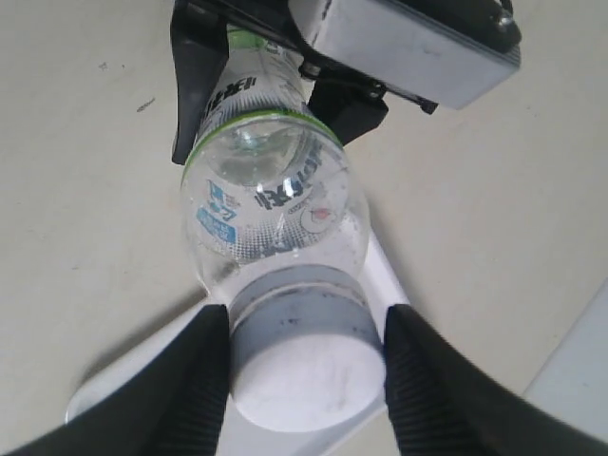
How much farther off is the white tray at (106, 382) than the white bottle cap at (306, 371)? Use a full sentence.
From the camera, the white tray at (106, 382) is more distant than the white bottle cap at (306, 371) by 23.8 centimetres.
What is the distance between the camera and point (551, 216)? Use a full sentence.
The distance between the camera and point (551, 216) comes out to 48.6 centimetres.
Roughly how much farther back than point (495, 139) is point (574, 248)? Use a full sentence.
The extra depth of point (574, 248) over point (495, 139) is 8.5 centimetres.
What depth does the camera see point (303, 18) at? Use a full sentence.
The camera sees point (303, 18) at a depth of 13.1 centimetres.
